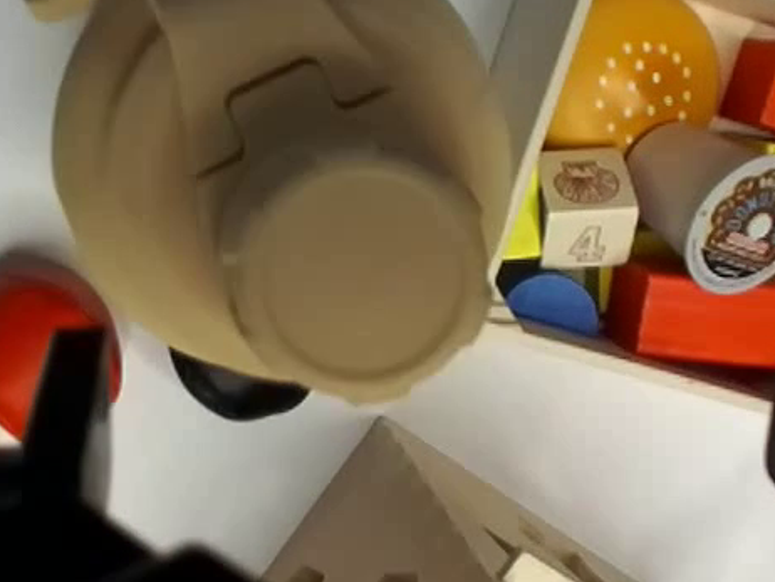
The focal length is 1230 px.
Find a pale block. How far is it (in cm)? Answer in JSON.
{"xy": [589, 210], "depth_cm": 41.2}
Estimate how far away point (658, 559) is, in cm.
48.4
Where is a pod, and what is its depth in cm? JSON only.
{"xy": [757, 220], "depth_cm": 39.9}
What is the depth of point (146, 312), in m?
0.227
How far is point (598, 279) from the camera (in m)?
0.441
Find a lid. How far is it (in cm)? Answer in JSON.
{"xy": [366, 270], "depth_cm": 18.1}
